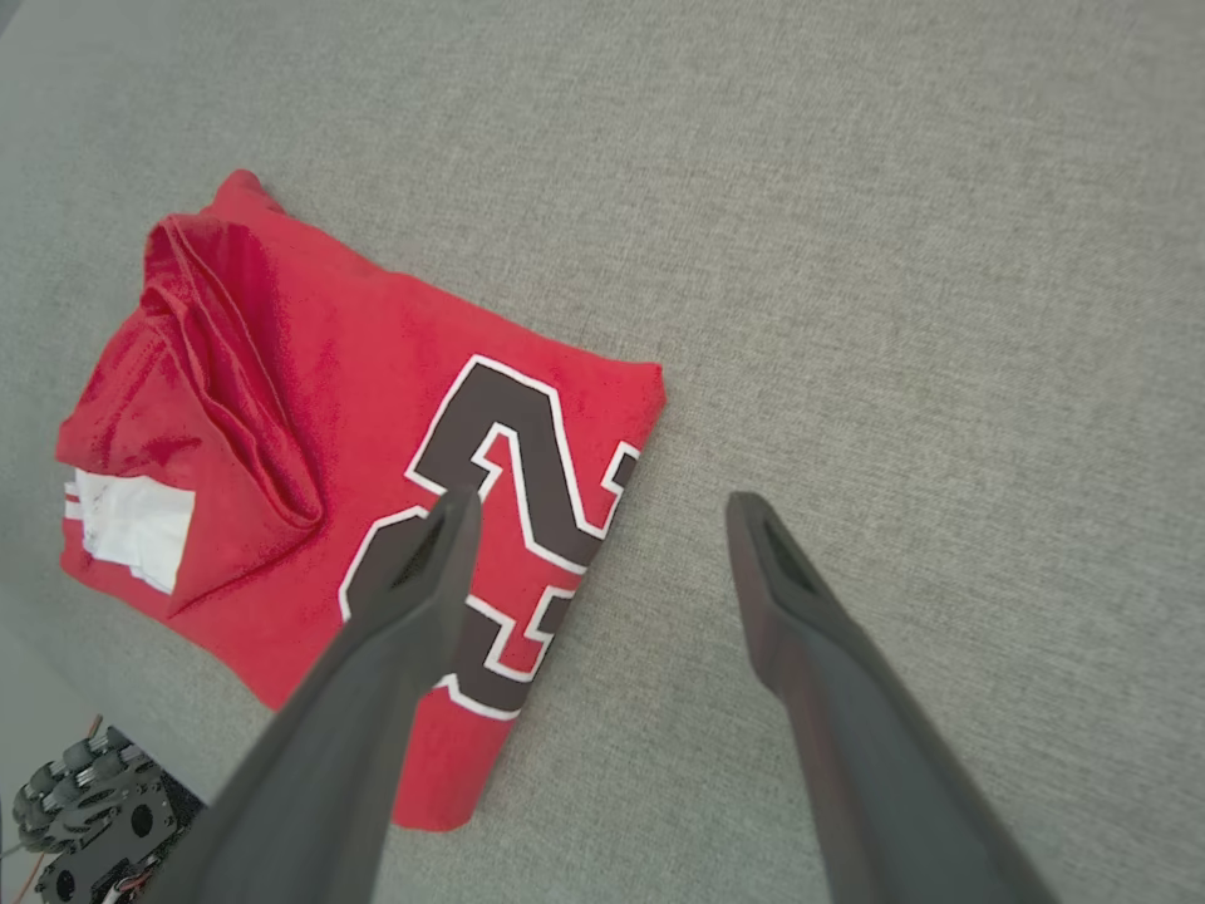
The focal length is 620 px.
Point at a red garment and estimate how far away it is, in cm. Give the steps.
Position in the image: (310, 391)
Endpoints: (240, 675), (424, 284)
Apparent size = sqrt((424 - 240)^2 + (675 - 284)^2) = 432 px
Real size ≈ 15.1 cm
Distance from the camera = focal length * real size / apparent size = 620 * 15.1 / 432 = 21.7 cm
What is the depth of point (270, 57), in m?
0.301
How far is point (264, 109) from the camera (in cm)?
29.3
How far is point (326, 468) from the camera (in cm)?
21.1
